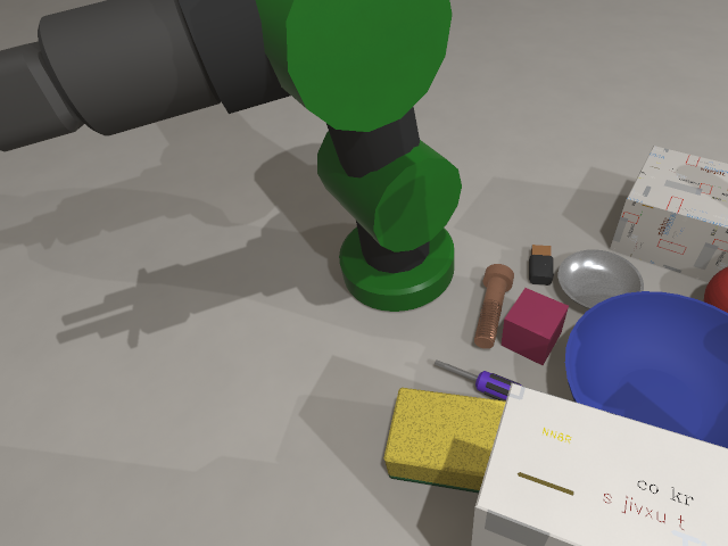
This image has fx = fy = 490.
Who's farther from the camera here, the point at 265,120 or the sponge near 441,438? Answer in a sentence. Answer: The point at 265,120 sits farther back.
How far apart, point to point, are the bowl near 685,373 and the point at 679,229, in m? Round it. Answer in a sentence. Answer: I get 0.15 metres.
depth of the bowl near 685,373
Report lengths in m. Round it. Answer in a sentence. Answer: I'd say 0.42 metres.
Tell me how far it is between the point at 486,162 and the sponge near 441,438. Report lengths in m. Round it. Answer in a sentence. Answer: They're about 0.42 metres apart.
